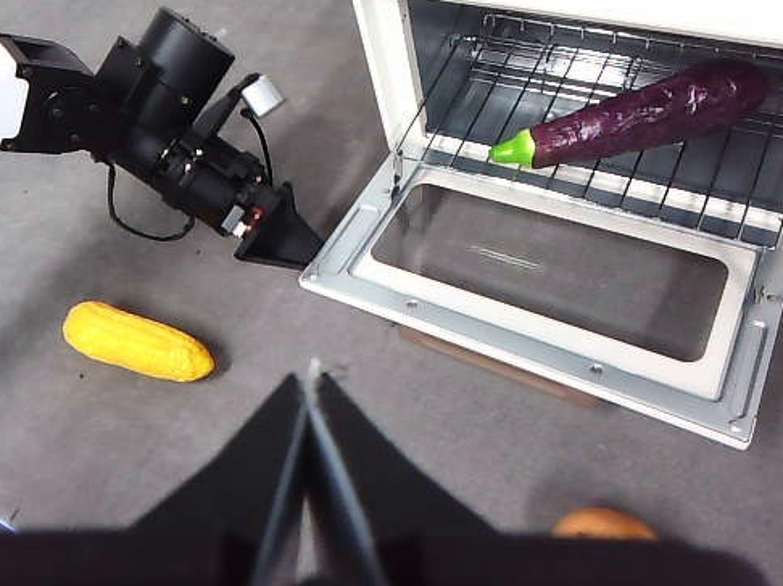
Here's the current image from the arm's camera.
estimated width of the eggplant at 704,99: 0.04 metres
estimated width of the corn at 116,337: 0.04 metres
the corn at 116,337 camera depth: 0.56 metres
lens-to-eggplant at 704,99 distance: 0.45 metres
